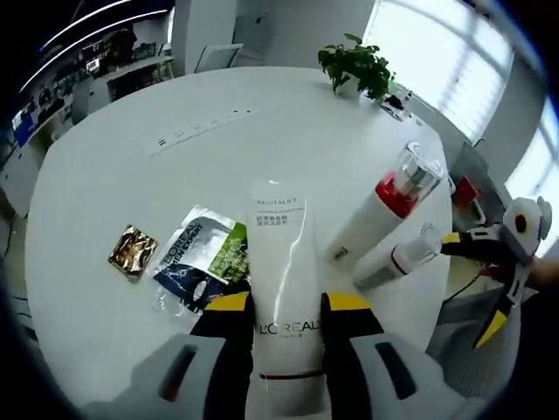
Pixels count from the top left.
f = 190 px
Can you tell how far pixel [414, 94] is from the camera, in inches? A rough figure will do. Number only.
56
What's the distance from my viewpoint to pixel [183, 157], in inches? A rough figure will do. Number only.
11
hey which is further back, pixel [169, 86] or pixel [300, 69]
pixel [300, 69]
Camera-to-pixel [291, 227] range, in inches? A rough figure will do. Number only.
5
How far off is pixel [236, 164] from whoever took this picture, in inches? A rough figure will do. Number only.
12
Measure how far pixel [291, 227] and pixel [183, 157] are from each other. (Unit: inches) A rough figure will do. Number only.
11
